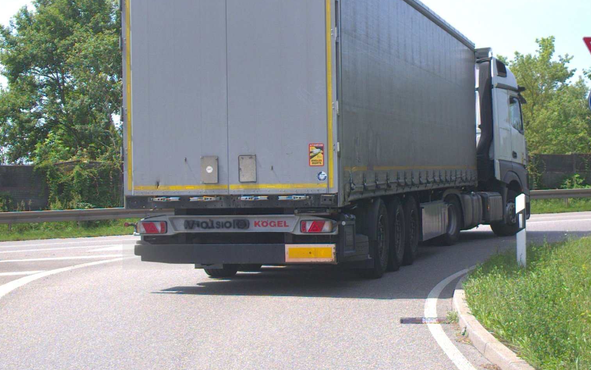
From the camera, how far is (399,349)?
10.9 m

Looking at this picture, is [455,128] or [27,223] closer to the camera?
[455,128]

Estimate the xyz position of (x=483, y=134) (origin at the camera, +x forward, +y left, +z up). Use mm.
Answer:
(27812, -3924, 1044)

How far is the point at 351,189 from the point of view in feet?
47.7

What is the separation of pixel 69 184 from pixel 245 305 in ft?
79.1

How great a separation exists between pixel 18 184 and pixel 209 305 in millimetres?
23776

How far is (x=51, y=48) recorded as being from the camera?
163 ft

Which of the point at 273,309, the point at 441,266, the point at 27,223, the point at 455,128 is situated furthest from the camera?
the point at 27,223

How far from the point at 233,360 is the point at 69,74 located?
41861 mm

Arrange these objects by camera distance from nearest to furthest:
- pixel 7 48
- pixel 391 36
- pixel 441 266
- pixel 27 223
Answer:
pixel 391 36 → pixel 441 266 → pixel 27 223 → pixel 7 48

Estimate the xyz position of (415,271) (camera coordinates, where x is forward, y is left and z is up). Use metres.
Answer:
(19.00, -1.70, -1.22)

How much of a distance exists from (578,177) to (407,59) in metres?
31.3

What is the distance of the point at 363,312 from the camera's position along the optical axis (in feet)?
44.6

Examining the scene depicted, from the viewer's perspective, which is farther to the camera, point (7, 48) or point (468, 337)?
point (7, 48)

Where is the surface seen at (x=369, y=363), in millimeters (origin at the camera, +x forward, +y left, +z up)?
(10109, -559, -1339)

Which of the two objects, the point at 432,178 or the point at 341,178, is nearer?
the point at 341,178

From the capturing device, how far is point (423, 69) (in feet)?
64.9

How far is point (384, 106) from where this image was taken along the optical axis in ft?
53.9

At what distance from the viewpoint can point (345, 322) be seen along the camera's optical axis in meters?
12.7

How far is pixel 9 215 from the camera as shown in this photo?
3532 centimetres

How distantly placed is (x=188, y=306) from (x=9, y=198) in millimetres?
23525

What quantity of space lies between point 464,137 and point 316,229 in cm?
1004

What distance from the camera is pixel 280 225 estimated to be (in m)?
14.9
